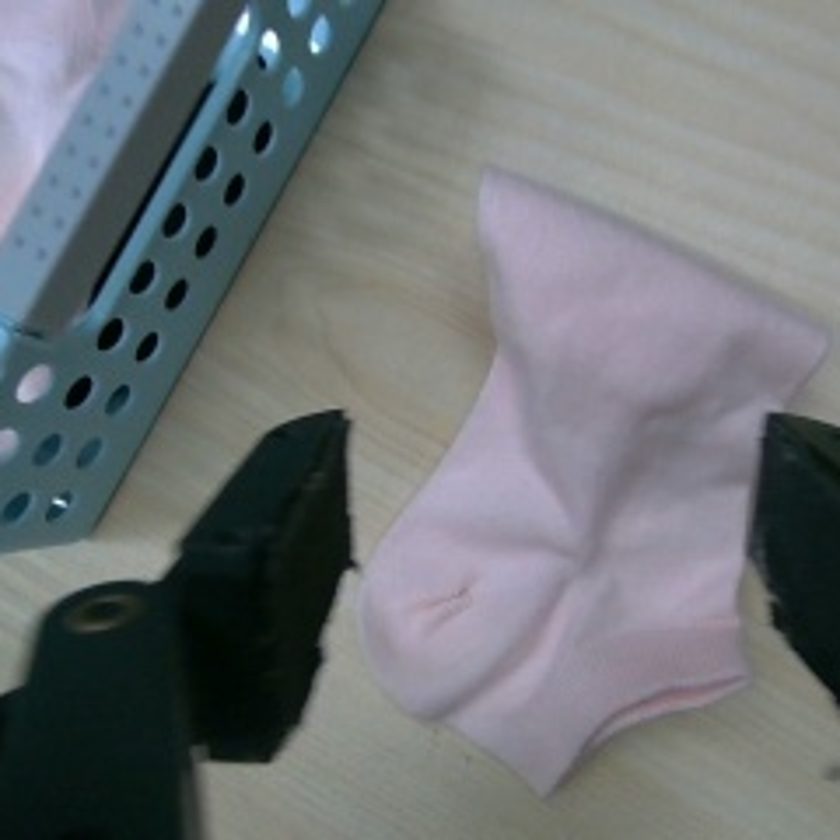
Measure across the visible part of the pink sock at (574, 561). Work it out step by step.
True size ~ 13.4 cm
Endpoints: (512, 765), (670, 246)
Apparent size = sqrt((670 - 512)**2 + (765 - 246)**2) = 543 px
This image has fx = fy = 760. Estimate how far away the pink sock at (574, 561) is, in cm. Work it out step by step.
Distance from the camera = focal length * true size / apparent size = 760 * 13.4 / 543 = 18.8 cm
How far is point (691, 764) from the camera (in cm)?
18.3
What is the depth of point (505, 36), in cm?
20.8
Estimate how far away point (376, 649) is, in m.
0.196
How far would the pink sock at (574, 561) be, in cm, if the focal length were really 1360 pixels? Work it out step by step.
Distance from the camera = focal length * true size / apparent size = 1360 * 13.4 / 543 = 33.6 cm
